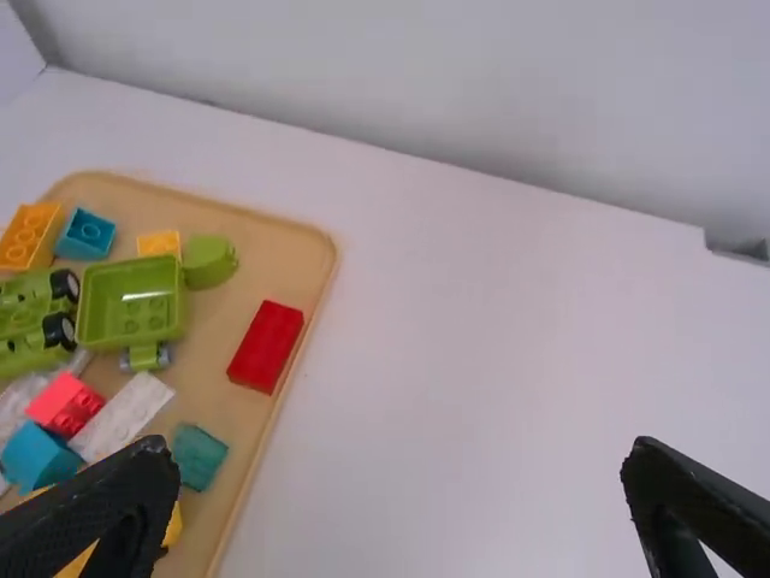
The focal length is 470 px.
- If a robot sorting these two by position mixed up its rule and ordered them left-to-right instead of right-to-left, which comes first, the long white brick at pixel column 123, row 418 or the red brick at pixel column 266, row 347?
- The long white brick
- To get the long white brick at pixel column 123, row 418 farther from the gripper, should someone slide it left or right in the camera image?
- Left
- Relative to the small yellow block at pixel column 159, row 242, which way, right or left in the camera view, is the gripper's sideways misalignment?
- Right
